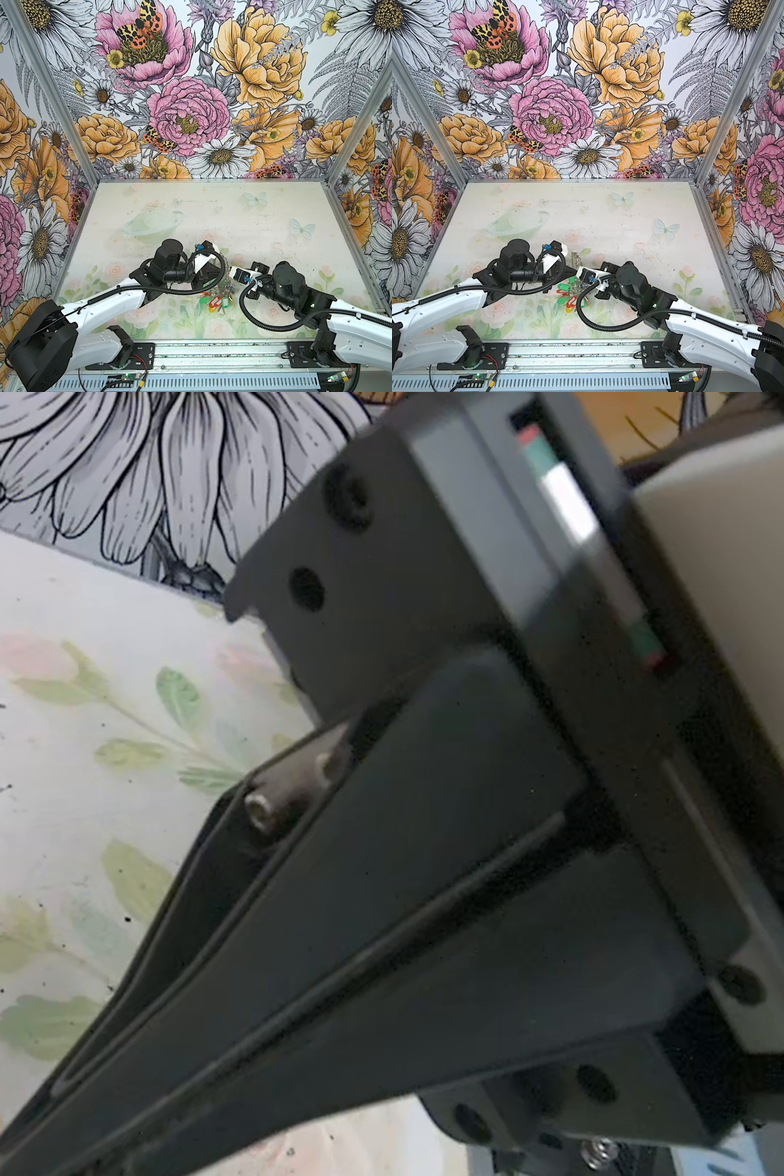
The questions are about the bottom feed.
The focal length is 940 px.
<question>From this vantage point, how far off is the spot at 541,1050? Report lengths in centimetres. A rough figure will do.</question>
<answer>About 12 centimetres</answer>
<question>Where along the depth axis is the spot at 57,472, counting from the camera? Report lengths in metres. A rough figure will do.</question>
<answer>About 0.64 metres</answer>
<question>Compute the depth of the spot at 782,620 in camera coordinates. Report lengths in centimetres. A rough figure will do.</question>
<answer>About 12 centimetres</answer>
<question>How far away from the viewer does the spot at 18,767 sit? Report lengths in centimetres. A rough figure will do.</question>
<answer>About 41 centimetres</answer>
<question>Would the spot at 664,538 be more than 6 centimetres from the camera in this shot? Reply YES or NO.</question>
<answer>YES</answer>
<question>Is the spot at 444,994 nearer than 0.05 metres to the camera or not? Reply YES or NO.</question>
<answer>NO</answer>
